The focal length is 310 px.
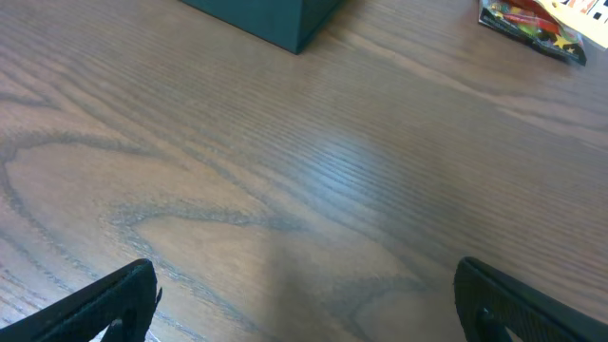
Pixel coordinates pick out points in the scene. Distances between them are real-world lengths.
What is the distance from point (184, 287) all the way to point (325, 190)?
4.13 inches

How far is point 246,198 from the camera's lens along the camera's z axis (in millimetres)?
203

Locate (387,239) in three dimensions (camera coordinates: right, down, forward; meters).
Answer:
(0.056, 0.046, 0.201)

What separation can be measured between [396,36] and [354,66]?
69 mm

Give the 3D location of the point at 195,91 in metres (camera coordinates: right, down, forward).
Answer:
(-0.083, -0.061, 0.241)

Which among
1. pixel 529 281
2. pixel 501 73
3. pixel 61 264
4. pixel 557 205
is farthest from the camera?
pixel 501 73

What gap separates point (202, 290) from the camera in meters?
0.17

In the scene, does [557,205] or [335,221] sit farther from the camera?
[557,205]

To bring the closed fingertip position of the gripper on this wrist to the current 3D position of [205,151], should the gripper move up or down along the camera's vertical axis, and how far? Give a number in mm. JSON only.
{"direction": "up", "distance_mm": 47}

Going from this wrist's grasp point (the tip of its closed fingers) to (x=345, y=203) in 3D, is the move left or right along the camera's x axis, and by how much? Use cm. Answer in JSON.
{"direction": "right", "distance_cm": 3.0}

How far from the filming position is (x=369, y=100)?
260mm

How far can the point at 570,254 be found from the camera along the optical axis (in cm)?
21.2

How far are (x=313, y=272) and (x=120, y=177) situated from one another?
13.8 cm

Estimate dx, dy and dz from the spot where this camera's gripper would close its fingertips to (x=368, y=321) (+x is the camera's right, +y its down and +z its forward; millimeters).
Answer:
(38, 52, 80)

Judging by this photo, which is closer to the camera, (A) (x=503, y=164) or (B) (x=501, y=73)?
(A) (x=503, y=164)

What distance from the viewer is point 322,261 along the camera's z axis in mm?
188

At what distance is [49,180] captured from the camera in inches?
7.55

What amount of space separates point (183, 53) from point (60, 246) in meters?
0.17

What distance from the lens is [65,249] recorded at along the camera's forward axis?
0.17 metres

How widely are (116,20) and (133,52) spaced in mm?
46

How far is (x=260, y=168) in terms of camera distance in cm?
21.5

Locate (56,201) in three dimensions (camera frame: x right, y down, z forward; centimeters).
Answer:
(-14.9, 2.0, 18.6)

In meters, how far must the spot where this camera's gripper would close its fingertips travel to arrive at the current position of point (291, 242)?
0.10

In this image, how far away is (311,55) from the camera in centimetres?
27.9

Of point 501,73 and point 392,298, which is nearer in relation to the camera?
point 392,298

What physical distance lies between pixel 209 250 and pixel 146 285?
9.2 centimetres

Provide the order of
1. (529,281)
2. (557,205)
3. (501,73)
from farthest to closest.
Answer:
(501,73) → (557,205) → (529,281)
